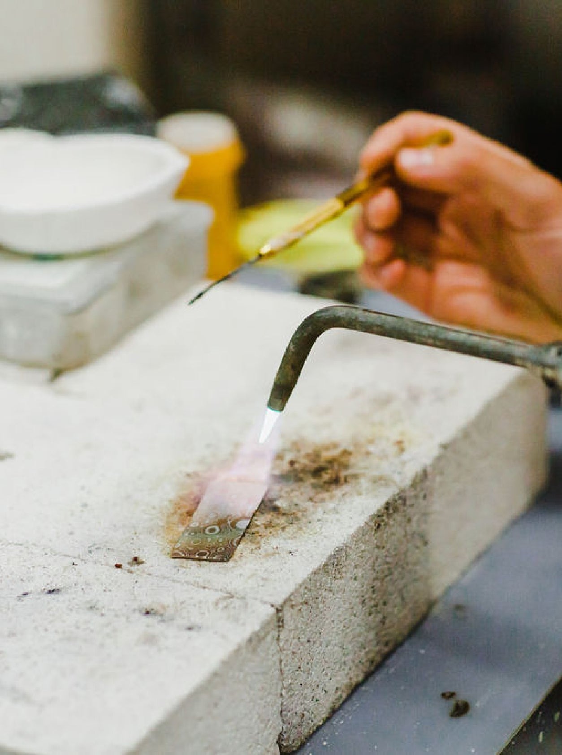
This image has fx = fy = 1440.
Q1. Please work out how wide the thin metal tool seen at x=326, y=213 is.
A1. 0.8 cm

Q2. The yellow plastic bottle seen at x=209, y=178 or the thin metal tool seen at x=326, y=213, which one's closer?
A2. the thin metal tool

Q3. From the image, estimate how long the yellow plastic bottle seen at x=209, y=178 really is.
A3. 11.0 cm

